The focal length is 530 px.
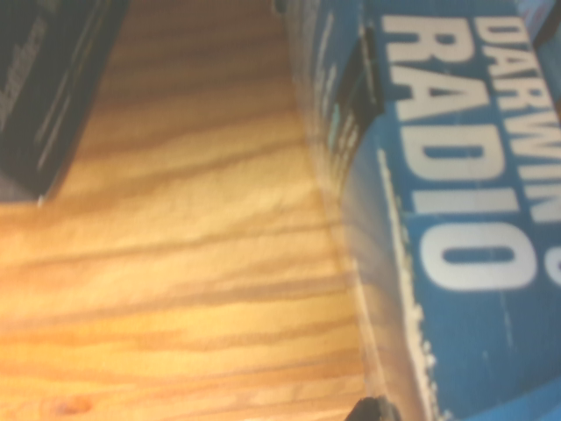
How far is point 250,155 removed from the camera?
0.21 m

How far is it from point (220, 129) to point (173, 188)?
0.03 meters

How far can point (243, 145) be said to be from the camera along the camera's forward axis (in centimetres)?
21.1

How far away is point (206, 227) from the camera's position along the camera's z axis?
0.20 metres

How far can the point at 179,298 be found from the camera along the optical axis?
0.19 metres

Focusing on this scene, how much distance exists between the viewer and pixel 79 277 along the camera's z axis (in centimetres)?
19.6

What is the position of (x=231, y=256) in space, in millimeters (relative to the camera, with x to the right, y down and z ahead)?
(-19, 19, 198)

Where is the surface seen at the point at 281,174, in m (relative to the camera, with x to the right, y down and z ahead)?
(0.000, -0.012, 0.208)

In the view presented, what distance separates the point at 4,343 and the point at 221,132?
4.33 inches

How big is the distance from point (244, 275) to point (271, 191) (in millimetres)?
34

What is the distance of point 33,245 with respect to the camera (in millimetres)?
199

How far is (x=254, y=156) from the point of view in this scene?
21.0cm

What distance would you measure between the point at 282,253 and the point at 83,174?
0.274 ft

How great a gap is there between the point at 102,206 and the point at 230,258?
0.05 metres

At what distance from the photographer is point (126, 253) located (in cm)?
19.8

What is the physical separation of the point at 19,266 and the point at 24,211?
21mm

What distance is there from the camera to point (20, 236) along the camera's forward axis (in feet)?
0.66

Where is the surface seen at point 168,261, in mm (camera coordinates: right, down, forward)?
(-42, 21, 197)
